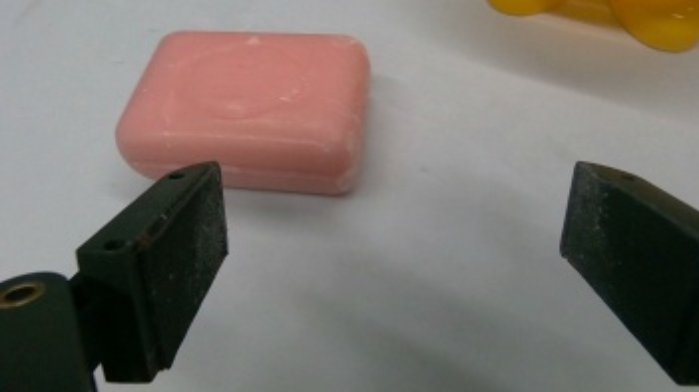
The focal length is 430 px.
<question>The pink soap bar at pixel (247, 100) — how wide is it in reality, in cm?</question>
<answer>5.4 centimeters wide.</answer>
